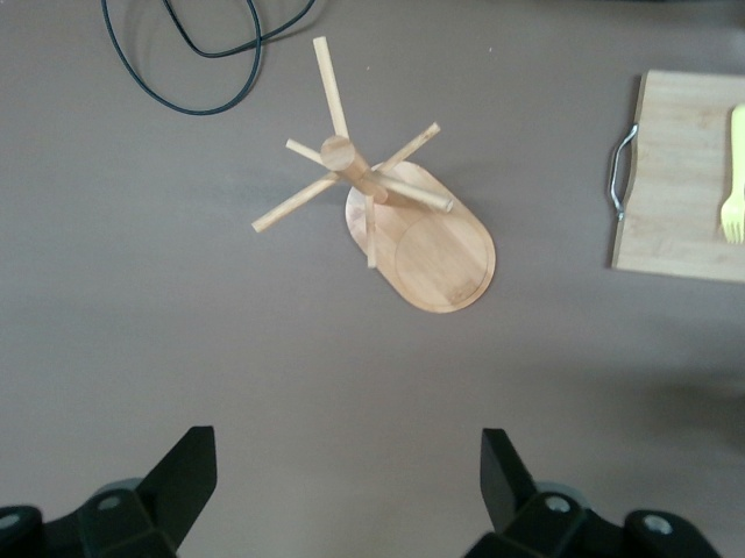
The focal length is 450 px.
the wooden mug stand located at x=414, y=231 alignment move from the gripper axis:
6.0 centimeters right / 9.2 centimeters up
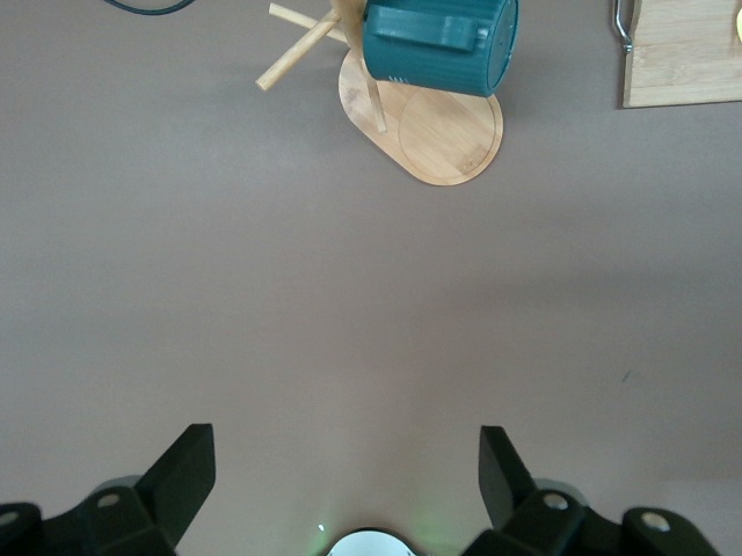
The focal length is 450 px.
the teal cup alignment move from the gripper axis:
6.0 centimeters right / 21.0 centimeters up
